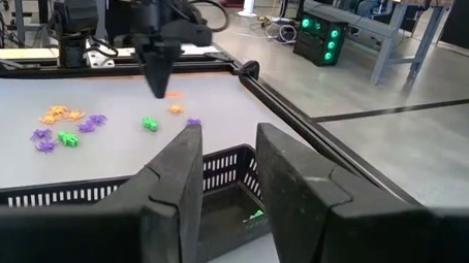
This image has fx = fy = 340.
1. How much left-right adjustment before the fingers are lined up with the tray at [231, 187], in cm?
right by 3.7 cm
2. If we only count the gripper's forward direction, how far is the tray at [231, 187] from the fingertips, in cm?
27.9 cm
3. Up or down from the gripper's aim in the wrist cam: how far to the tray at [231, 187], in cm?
down by 22.8 cm
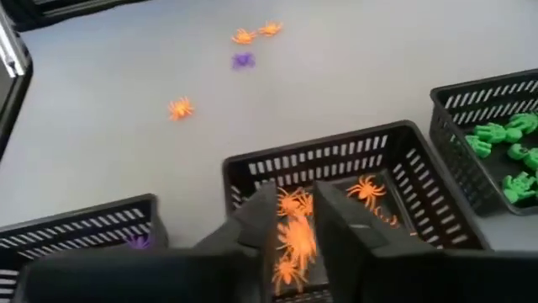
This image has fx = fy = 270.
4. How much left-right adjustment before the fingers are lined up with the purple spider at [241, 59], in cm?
left by 4.6 cm
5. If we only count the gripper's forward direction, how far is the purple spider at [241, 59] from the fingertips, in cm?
28.3 cm
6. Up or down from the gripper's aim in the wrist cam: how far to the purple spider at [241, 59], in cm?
up by 4.4 cm
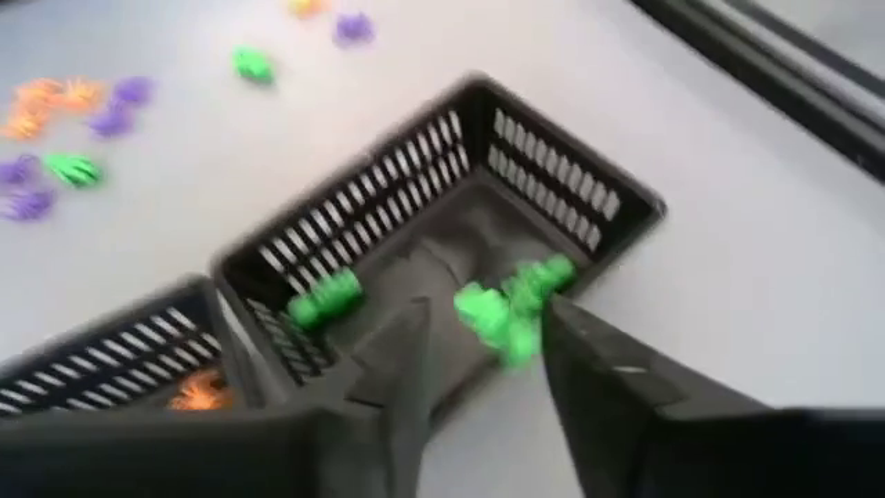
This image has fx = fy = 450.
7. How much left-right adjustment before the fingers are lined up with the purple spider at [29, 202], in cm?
left by 27.5 cm
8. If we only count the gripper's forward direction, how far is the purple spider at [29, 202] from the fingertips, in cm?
18.0 cm
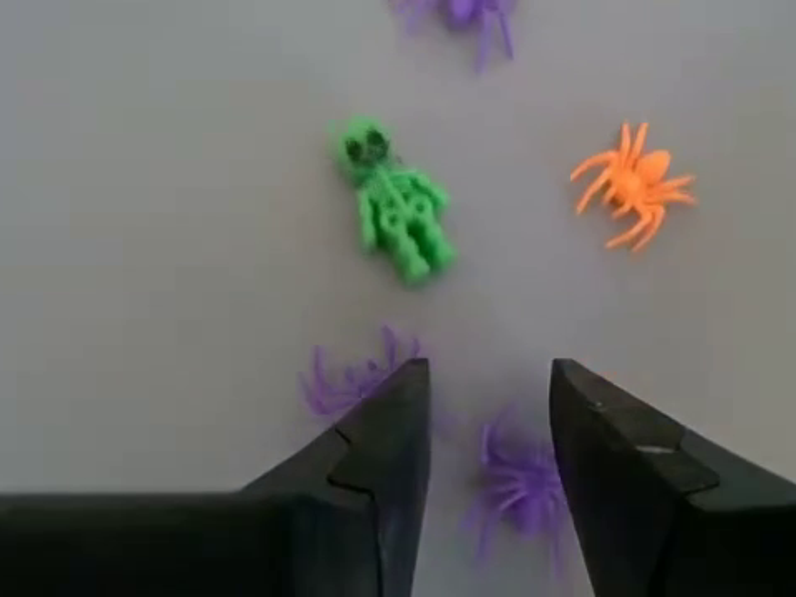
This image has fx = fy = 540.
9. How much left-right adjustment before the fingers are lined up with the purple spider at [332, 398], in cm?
left by 3.4 cm
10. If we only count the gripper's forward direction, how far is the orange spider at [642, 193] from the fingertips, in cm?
3.9 cm
